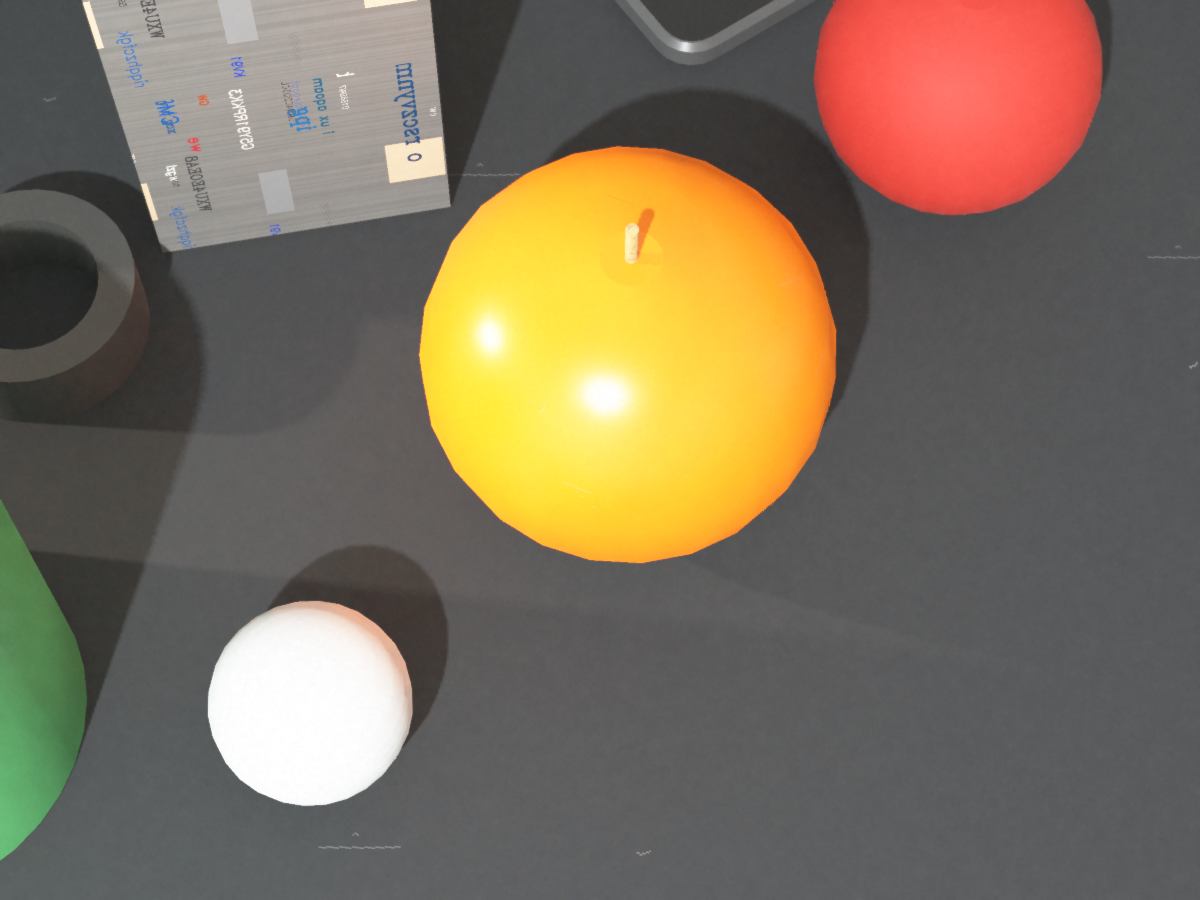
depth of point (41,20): 55.2 cm.
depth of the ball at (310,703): 43.7 cm.
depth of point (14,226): 50.7 cm.
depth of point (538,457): 43.8 cm.
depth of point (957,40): 48.2 cm.
